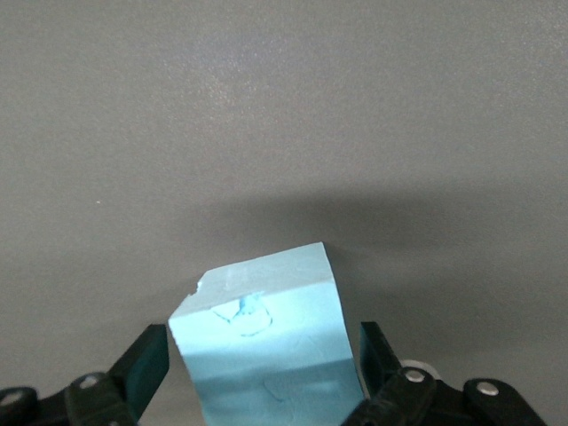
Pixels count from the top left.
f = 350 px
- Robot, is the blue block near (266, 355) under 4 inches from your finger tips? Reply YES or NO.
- YES
